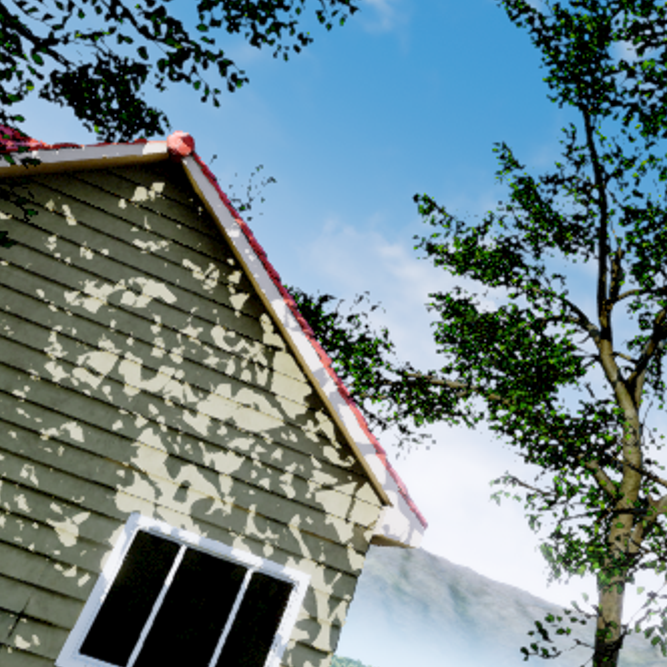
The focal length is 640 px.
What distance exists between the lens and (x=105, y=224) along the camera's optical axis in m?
8.13

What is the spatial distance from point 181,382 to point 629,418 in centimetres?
2402

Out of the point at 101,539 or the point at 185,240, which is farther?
the point at 185,240

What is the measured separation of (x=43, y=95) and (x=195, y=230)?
566cm

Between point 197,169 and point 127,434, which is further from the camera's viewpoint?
point 197,169

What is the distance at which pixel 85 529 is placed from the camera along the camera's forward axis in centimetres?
732

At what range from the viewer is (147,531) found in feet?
24.4

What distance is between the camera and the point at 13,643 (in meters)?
6.99

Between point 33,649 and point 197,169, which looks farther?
point 197,169

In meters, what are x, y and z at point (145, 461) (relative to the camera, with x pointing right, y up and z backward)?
(-1.93, -1.28, -7.57)

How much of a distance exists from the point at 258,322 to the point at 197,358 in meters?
0.80

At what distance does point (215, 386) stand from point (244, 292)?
119 centimetres

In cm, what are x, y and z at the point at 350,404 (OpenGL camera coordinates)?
(25, -78, -782)

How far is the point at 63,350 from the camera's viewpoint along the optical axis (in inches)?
303

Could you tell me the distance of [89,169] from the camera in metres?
8.25

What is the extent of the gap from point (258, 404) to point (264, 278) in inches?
58.8

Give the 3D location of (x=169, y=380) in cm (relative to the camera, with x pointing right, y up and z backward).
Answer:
(-178, -45, -782)

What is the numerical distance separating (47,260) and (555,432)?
13.4m

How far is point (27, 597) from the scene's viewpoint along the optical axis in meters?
7.10

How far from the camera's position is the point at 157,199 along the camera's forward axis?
27.3ft

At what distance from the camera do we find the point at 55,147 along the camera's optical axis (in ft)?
26.1
